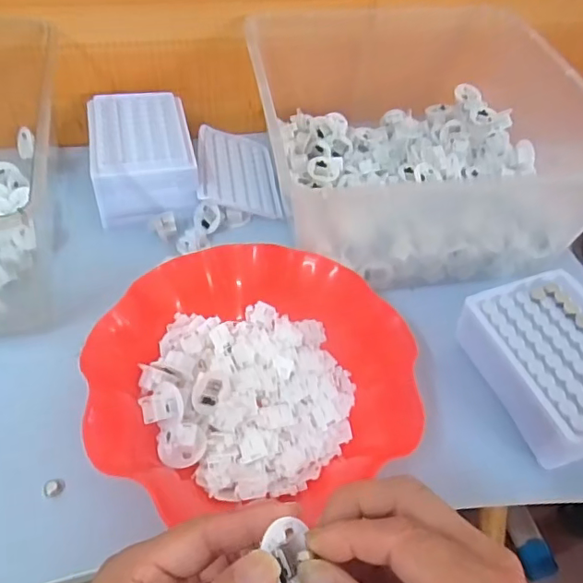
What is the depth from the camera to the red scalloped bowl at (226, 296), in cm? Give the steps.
Edges: (84, 409), (424, 411)
Physical size across the view ≈ 25.0 cm
Apparent size = √((424 - 84)² + (411 - 409)²) = 340 px
Focal length ≈ 550 px
Distance from the camera = focal length · physical size / apparent size = 550 · 25.0 / 340 = 40.4 cm
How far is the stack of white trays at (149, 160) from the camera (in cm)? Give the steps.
Edges: (140, 92), (140, 221)
Physical size across the view ≈ 13.3 cm
Apparent size = 221 - 92 = 129 px
Distance from the camera = focal length · physical size / apparent size = 550 · 13.3 / 129 = 56.7 cm
